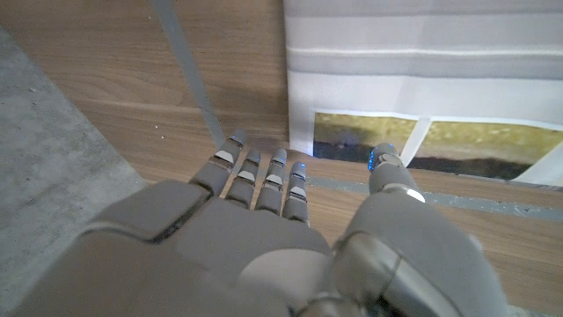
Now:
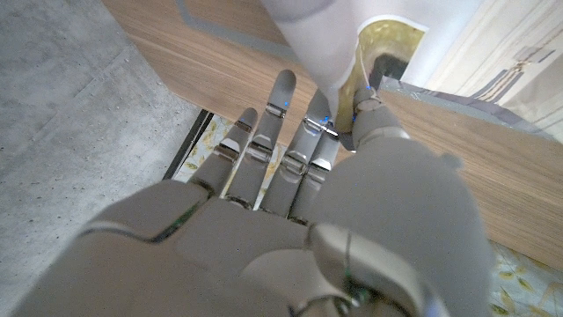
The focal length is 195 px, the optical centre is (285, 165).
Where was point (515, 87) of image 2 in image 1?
out of view
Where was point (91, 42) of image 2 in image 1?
[108, 201]
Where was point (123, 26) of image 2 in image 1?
[143, 174]
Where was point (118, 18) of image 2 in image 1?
[139, 169]
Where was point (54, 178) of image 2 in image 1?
out of view
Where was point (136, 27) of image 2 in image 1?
[160, 175]
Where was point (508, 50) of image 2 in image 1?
out of view
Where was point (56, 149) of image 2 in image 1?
out of view
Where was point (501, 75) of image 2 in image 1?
out of view
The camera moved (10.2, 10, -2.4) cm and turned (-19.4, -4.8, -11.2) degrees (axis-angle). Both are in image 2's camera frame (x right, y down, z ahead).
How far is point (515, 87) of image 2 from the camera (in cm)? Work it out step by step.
Same point in image 1: out of view, so can't triangulate
Estimated depth ≈ 17.4 cm
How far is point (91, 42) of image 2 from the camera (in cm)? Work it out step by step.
Same point in image 1: (108, 201)
Lens distortion: small, but non-square pixels can throw off triangulation
Estimated depth ≈ 37.4 cm
